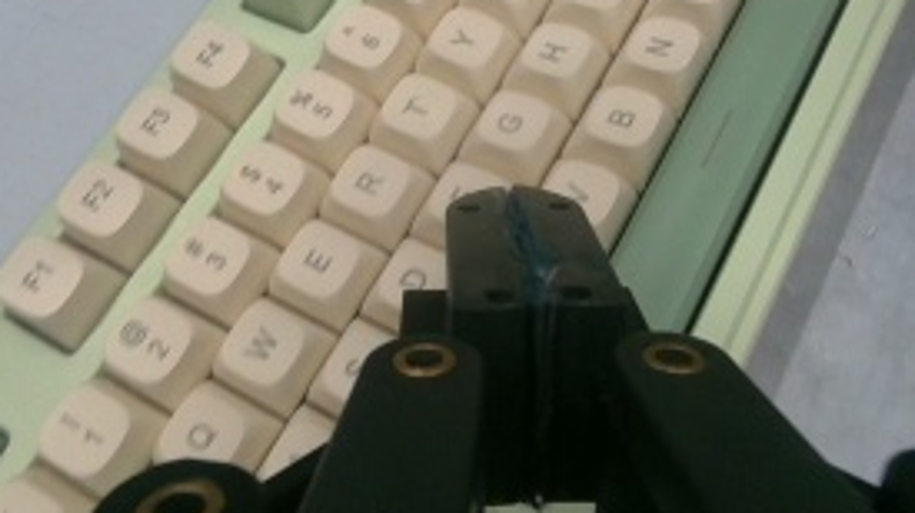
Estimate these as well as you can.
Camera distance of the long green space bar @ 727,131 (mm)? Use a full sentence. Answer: The camera is separated from the long green space bar @ 727,131 by 136 mm.
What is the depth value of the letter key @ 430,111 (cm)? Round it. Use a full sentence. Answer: Looking through the camera, the letter key @ 430,111 is about 15 cm away.
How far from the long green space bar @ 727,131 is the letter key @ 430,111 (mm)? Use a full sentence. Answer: The long green space bar @ 727,131 lies at a distance from the letter key @ 430,111 of about 58 mm.
